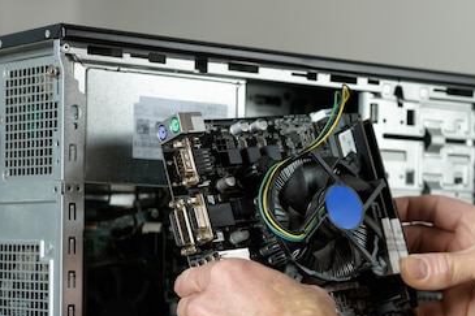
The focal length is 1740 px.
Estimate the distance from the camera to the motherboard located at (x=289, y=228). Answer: 1125 millimeters
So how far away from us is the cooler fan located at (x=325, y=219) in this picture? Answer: 1124 millimeters
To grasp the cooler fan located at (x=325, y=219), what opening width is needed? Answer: 85 millimeters
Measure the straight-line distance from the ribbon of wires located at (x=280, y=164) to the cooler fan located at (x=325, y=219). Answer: 46 millimeters
